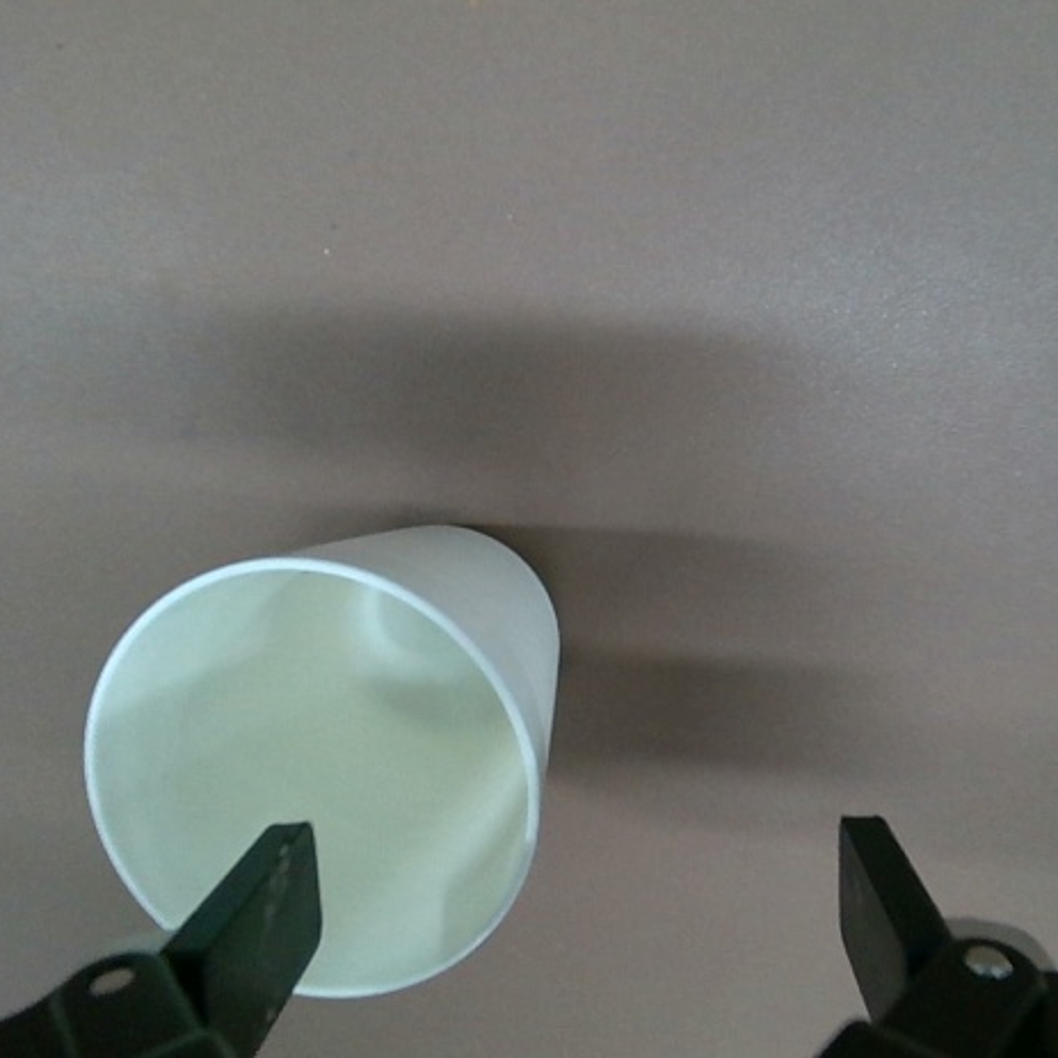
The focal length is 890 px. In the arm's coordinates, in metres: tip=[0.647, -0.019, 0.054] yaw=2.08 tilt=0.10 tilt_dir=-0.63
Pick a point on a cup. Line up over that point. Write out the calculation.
Cup: pixel (353, 686)
Spot straight below the gripper: (612, 714)
Gap right in the image ≈ -0.062 m
Gap up in the image ≈ 0.010 m
Image right, in the arm's axes = (cos(yaw), sin(yaw)) = (cos(2.08), sin(2.08)) = (-0.487, 0.873)
Image up, in the arm's axes = (-sin(yaw), cos(yaw)) = (-0.873, -0.487)
Move = gap right × image right + gap up × image up = -0.062 × (-0.487, 0.873) + 0.010 × (-0.873, -0.487) = (0.021, -0.059) m
Target = tip + move = (0.647, -0.019) + (0.021, -0.059) = (0.668, -0.078) m
Distance to move = √(0.021² + (-0.059)²) = 0.063 m
Lined up to begin with (within 0.02 m)? 0.063 ≥ 0.02, so no
